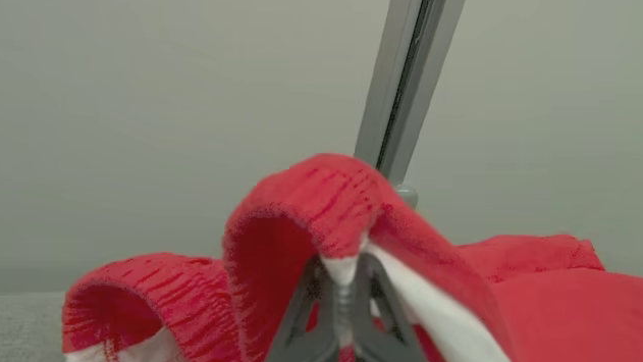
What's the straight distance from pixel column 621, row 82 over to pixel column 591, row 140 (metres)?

Roughly 0.075 m in a straight line.

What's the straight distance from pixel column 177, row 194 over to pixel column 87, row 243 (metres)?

Roughly 0.113 m in a straight line.

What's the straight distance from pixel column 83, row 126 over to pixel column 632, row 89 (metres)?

Roughly 0.581 m in a straight line.

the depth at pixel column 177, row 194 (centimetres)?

About 53.1 cm.

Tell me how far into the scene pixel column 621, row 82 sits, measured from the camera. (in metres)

Looks like 0.552 m.

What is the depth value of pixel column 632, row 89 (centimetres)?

Around 56.0 cm.

